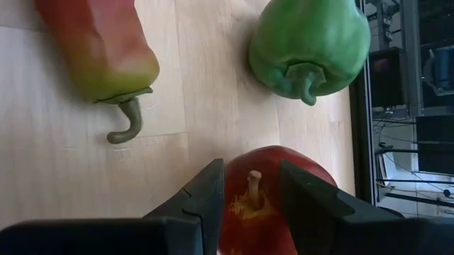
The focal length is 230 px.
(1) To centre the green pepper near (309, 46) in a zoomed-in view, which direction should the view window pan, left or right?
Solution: right
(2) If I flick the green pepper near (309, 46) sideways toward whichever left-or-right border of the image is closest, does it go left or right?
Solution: right
